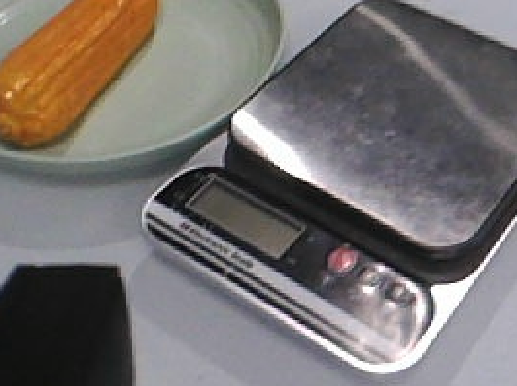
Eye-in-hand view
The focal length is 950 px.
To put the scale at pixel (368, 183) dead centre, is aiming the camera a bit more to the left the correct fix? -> no
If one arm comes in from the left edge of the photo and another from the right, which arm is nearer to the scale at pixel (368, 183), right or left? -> right
